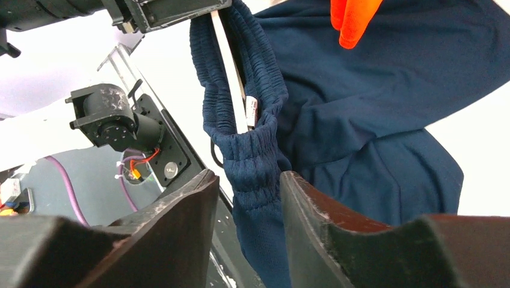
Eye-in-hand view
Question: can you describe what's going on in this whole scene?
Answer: a piece of navy fabric is spread over a white surface, with part of it bunched up near the middle. black robot parts with some coloured wires are on the left, and a bright orange piece pokes in from the top. two dark, blurry gripper fingers come in from the bottom edge.

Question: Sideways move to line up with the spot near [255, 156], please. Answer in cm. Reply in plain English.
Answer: Roughly 0.4 cm to the right for the spot near [255, 156].

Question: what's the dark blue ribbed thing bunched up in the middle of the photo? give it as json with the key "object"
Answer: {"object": "navy fabric"}

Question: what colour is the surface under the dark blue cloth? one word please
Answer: white

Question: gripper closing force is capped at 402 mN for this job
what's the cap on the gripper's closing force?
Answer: 402 mN

